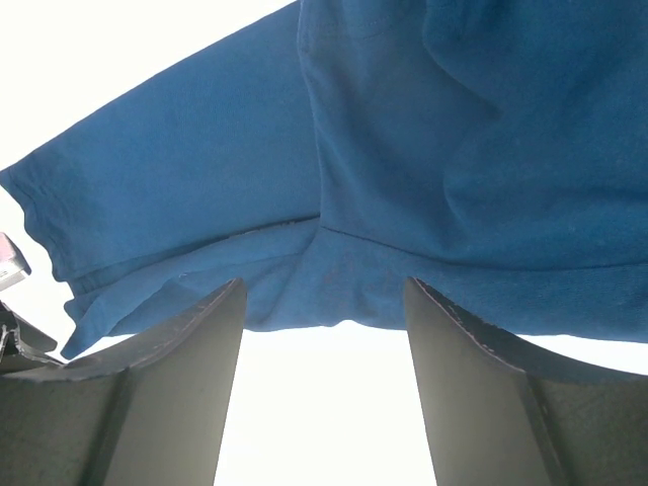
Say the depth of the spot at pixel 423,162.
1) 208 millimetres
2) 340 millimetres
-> 1)
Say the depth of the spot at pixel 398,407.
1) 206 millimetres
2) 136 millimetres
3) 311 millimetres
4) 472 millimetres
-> 3)
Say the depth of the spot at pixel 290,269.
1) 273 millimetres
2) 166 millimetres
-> 1)
